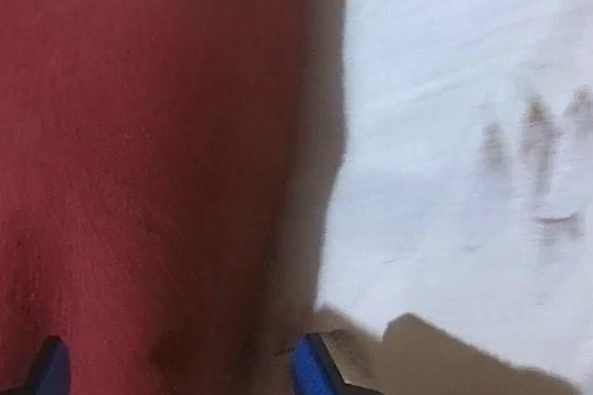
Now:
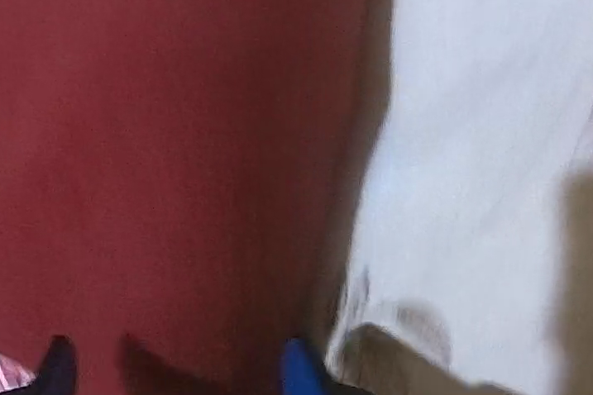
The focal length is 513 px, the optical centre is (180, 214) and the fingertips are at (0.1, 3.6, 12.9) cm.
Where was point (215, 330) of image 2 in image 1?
[174, 336]
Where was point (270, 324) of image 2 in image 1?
[226, 333]
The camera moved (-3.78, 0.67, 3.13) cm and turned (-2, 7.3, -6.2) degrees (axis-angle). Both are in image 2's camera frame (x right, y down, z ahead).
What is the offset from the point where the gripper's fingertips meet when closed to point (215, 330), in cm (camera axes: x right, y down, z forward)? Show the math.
Match in image 1: (174, 336)
Lens distortion: small
Corrected for the turn = (174, 336) rotated by (2, -7.3, 6.2) degrees = (96, 314)
Parallax in x = 96 - 215 = -119 px
Pixels from centre = 96 - 180 = -84 px
Depth = (focal length · move right - pixels from centre · move ahead) / parallax = (513 · (-3.78) - (-84) · 3.13) / (-119) = (-1939.14 - (-262.92)) / (-119) = -1676.22 / (-119) = 14.1 cm
Right of the camera = (x - centre x) · depth / focal length = (215 - 180) · 14.1 / 513 = 1.0 cm
Down from the camera = (y - centre y) · depth / focal length = (330 - 214) · 14.1 / 513 = 3.2 cm
From the fingertips = (right, down, depth) - fingertips = (1.0, 3.2, 14.1) - (0.1, 3.6, 12.9) = (0.9, -0.4, 1.2) cm
Between the fingers? maybe
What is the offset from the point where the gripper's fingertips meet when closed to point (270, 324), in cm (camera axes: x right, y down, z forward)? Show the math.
Match in image 1: (226, 333)
Lens distortion: small
Corrected for the turn = (226, 333) rotated by (2, -7.3, 6.2) degrees = (148, 315)
Parallax in x = 148 - 270 = -122 px
Pixels from centre = 148 - 180 = -32 px
Depth = (focal length · move right - pixels from centre · move ahead) / parallax = (513 · (-3.78) - (-32) · 3.13) / (-122) = (-1939.14 - (-100.16)) / (-122) = -1838.98 / (-122) = 15.1 cm
Right of the camera = (x - centre x) · depth / focal length = (270 - 180) · 15.1 / 513 = 2.6 cm
Down from the camera = (y - centre y) · depth / focal length = (324 - 214) · 15.1 / 513 = 3.2 cm
From the fingertips = (right, down, depth) - fingertips = (2.6, 3.2, 15.1) - (0.1, 3.6, 12.9) = (2.5, -0.4, 2.2) cm
Between the fingers? no
